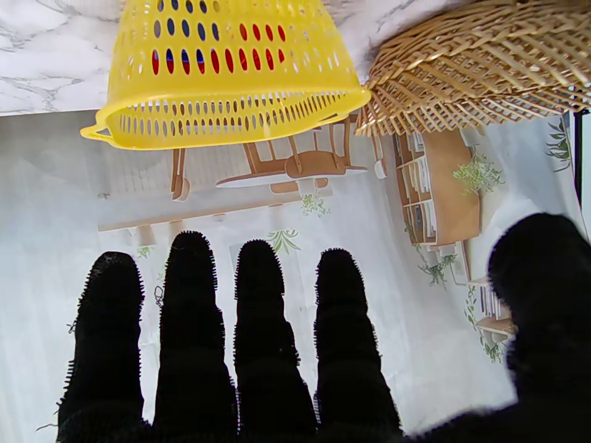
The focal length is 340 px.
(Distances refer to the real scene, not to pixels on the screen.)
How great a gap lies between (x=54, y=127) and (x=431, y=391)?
3.476 ft

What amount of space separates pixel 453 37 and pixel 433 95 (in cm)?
4.3

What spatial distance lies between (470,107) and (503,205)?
797 mm

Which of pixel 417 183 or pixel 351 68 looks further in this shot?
pixel 417 183

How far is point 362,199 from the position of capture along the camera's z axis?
0.863m

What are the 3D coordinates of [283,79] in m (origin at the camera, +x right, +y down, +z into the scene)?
(-0.006, -0.071, 0.169)

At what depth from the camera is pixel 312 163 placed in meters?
0.774

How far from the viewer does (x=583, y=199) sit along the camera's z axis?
1627mm

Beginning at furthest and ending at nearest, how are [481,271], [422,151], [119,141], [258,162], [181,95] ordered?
1. [481,271]
2. [422,151]
3. [258,162]
4. [119,141]
5. [181,95]

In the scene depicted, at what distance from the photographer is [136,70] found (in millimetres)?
152

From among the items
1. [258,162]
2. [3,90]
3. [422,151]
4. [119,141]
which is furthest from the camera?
[422,151]

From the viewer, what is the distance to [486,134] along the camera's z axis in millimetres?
1146

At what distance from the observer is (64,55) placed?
235mm

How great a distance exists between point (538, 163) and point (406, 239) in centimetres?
63.0

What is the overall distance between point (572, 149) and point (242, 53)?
1.519 m

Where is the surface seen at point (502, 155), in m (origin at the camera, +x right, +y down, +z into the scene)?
(0.671, -0.214, 1.156)

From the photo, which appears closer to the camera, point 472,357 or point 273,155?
point 273,155

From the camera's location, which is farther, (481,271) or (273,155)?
(481,271)

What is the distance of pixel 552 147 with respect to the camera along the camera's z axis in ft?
4.123

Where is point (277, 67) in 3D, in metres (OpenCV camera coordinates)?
(-0.010, -0.077, 0.170)

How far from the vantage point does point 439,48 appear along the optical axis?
0.850 ft

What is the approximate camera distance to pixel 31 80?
0.870 feet

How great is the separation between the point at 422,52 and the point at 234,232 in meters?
0.494
